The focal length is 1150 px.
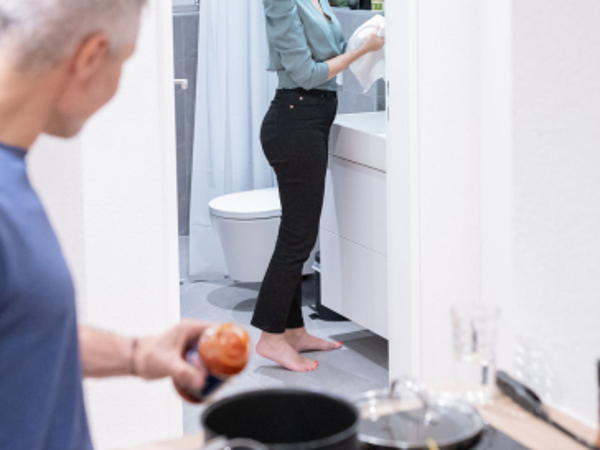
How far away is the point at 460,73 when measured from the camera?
329 centimetres

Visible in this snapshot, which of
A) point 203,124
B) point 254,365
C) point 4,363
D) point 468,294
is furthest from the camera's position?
point 203,124

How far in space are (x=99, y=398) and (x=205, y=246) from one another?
7.43 ft

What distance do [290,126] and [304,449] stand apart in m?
2.74

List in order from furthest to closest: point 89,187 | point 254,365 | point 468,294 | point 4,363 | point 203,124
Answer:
point 203,124 > point 254,365 > point 468,294 > point 89,187 > point 4,363

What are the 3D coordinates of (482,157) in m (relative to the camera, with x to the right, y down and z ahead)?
(0.53, -0.20, 3.33)

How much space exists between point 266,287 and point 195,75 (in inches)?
69.0

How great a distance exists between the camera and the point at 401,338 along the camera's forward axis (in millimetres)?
3509

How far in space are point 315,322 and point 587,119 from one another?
3.34m

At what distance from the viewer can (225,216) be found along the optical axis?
4.73 metres

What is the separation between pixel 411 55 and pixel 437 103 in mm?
160

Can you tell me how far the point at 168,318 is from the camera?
3064 mm

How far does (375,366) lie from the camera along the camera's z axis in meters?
4.08

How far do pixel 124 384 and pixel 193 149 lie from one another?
2.36 metres

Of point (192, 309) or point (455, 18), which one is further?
point (192, 309)

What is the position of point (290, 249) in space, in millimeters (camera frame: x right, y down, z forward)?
(-32, 86, 4014)

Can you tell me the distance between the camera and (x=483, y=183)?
3334 millimetres

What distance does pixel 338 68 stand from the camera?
3879 millimetres

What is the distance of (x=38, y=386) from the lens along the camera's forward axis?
111cm

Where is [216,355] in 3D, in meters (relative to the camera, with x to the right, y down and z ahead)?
(-0.10, 0.16, 1.37)

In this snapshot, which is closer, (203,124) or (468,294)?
(468,294)

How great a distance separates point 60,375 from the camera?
3.73 feet
